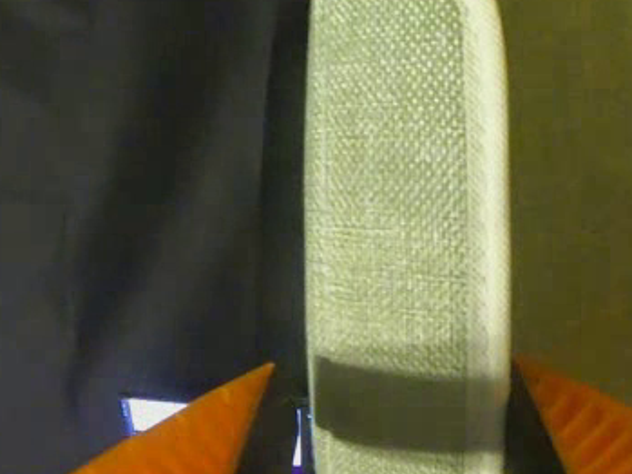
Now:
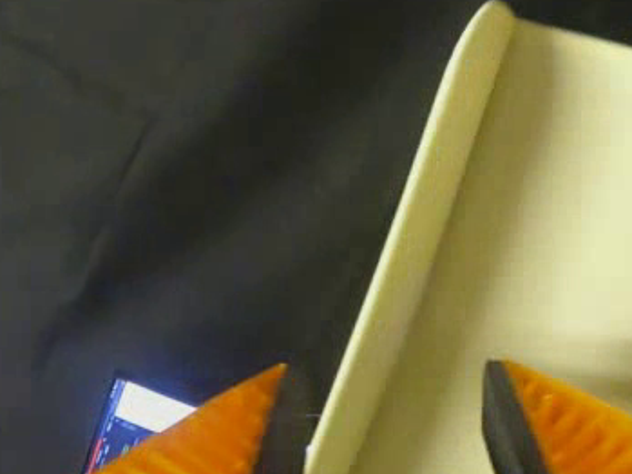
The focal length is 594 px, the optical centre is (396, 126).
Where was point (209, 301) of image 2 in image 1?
[168, 321]
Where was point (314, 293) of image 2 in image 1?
[238, 289]
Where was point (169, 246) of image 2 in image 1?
[122, 290]
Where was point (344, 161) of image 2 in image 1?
[215, 182]
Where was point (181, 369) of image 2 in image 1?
[170, 377]
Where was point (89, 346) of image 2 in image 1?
[97, 384]
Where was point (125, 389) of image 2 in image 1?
[132, 405]
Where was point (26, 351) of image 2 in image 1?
[62, 409]
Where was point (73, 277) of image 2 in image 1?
[68, 338]
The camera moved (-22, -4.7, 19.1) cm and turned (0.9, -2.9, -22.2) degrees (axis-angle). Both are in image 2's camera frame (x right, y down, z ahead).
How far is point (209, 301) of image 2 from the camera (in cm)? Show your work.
Same point in image 1: (168, 321)
Lens distortion: too large to triangulate
Depth by eye ~ 80.3 cm
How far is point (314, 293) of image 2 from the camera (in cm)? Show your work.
Same point in image 1: (238, 289)
Lens distortion: too large to triangulate
Depth by eye ~ 81.1 cm
